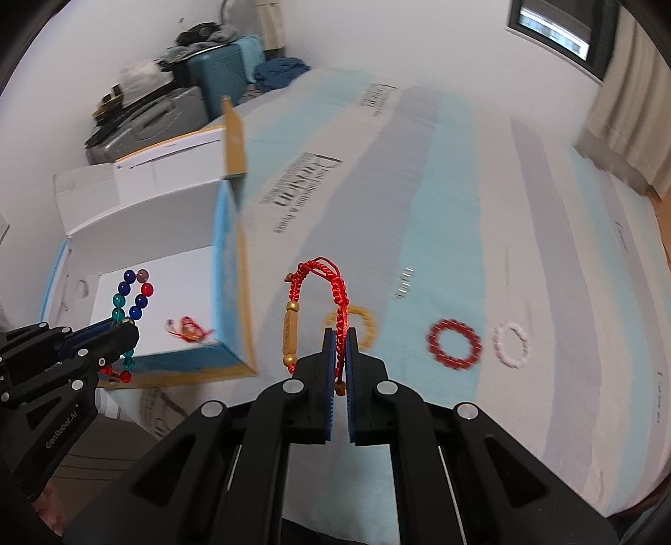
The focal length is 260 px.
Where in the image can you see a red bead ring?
(454, 343)

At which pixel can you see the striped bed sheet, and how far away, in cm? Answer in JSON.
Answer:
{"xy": [524, 210], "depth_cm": 50.2}

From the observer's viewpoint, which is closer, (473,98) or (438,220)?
(438,220)

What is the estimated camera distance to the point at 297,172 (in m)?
0.523

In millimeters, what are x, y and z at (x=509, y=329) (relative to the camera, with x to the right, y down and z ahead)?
(251, 84, 323)

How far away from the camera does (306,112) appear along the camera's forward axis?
2.355ft

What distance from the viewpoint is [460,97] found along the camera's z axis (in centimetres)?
81.8

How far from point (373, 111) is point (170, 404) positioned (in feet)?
3.021

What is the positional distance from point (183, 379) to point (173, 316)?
0.109 metres

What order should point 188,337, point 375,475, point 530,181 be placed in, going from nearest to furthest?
point 375,475
point 188,337
point 530,181

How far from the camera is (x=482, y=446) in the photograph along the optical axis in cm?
5.0

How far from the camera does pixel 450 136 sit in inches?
26.15

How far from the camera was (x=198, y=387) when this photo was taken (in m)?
0.269

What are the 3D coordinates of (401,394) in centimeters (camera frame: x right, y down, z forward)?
(1.9, 3.8, 7.4)

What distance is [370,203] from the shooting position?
468mm

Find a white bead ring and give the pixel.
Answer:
(512, 340)

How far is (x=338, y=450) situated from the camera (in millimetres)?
244

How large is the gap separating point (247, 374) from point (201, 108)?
95.6cm

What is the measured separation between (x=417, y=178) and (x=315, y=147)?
26.4 cm

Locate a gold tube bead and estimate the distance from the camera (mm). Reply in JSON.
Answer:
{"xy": [290, 333], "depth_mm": 146}

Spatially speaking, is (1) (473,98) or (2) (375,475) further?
(1) (473,98)
